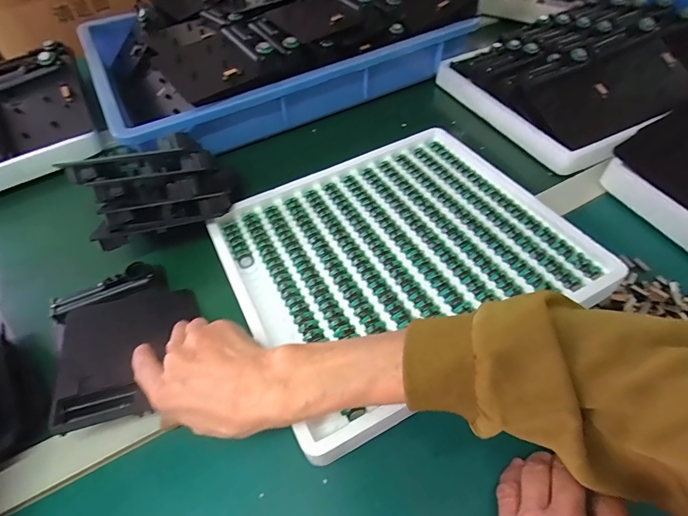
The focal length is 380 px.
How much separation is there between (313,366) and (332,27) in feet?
1.60

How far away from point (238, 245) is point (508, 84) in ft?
1.37

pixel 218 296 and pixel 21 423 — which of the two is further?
pixel 218 296

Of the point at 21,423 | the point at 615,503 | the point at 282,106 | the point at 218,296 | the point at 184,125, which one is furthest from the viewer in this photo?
the point at 282,106

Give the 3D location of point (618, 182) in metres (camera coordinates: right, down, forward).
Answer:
(0.319, -0.088, 0.446)

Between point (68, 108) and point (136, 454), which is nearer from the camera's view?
point (136, 454)

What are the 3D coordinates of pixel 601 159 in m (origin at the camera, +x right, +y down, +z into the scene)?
(0.304, -0.116, 0.453)

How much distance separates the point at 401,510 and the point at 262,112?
48.4 centimetres

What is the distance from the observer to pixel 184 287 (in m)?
0.41

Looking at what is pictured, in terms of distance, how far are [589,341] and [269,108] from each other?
1.559 feet

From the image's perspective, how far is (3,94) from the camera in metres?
0.54

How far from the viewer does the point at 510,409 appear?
0.20 m

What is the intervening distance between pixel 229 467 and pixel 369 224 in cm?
25.8

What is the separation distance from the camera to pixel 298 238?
1.342ft

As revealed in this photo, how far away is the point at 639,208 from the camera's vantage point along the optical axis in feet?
1.42

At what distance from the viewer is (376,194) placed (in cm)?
44.5

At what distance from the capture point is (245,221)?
0.43 meters

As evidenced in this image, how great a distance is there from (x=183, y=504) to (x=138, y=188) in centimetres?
30.8

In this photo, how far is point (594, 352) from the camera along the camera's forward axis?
0.633 feet

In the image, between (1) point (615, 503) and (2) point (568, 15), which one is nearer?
(1) point (615, 503)

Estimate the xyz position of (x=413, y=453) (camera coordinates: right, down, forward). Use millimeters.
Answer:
(54, 152, 298)

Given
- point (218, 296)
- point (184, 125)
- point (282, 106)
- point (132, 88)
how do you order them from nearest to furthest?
point (218, 296)
point (184, 125)
point (282, 106)
point (132, 88)

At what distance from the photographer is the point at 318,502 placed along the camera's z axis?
280 millimetres
